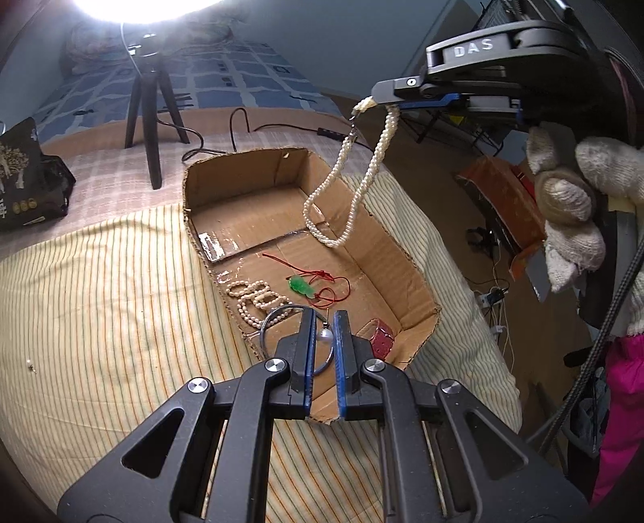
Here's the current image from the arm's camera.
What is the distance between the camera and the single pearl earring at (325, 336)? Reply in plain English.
The single pearl earring at (325, 336) sits 23 cm from the camera.
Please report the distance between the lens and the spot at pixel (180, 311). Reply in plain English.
The spot at pixel (180, 311) lies at roughly 20 cm from the camera.
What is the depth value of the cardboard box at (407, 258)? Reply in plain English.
The cardboard box at (407, 258) lies at roughly 25 cm from the camera.
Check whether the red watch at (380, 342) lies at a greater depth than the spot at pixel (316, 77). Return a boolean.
False
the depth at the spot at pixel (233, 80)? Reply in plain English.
Seen from the camera, the spot at pixel (233, 80) lies at a depth of 56 cm.
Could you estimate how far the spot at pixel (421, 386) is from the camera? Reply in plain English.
The spot at pixel (421, 386) lies at roughly 7 cm from the camera.
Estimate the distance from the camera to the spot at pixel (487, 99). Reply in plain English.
Looking through the camera, the spot at pixel (487, 99) is about 12 cm away.
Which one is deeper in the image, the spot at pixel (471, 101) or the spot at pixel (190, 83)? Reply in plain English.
Given the spot at pixel (190, 83) and the spot at pixel (471, 101), the farther one from the lens is the spot at pixel (190, 83).
